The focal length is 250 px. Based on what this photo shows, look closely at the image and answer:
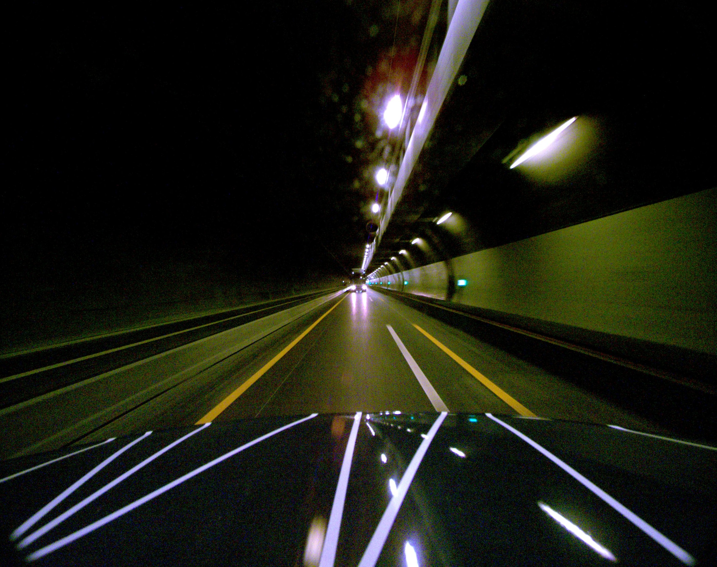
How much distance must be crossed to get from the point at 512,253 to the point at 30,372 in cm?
1468

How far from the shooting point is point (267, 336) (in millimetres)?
7704

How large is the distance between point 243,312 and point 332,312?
5.74 m

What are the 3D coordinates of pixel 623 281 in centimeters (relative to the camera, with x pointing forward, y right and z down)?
(622, 650, -12)

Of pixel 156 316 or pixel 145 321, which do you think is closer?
pixel 145 321

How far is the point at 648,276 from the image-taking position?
5630 millimetres

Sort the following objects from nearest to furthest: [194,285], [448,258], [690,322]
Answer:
[690,322], [194,285], [448,258]

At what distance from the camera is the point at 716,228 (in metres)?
4.48

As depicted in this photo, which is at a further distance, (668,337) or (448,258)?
(448,258)

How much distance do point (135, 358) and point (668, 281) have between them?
12.2m

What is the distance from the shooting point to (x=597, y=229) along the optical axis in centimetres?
658

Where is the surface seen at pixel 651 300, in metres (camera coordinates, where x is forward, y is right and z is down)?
(5.58, 6.47, 0.32)

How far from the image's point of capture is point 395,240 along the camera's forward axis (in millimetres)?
20749

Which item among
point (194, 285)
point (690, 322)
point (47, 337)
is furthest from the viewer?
point (194, 285)

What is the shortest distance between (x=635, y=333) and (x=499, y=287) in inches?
239

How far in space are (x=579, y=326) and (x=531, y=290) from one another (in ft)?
8.23

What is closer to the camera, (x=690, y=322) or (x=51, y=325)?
(x=690, y=322)

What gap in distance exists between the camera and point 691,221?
15.6 feet

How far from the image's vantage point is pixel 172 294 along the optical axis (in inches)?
540

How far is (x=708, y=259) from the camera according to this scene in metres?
4.65

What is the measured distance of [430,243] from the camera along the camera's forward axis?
19294 millimetres

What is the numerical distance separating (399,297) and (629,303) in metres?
20.1

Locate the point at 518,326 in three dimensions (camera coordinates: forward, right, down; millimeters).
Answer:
(8618, 5440, 1369)
